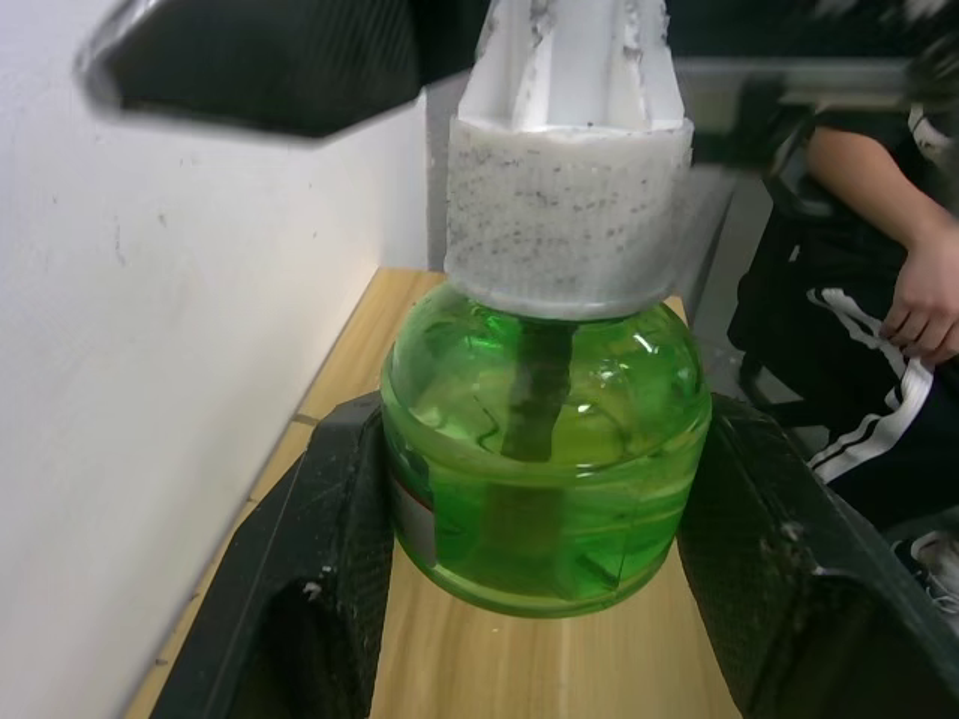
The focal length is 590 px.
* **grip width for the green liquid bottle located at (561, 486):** 4 cm.
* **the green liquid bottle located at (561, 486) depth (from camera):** 7 cm.
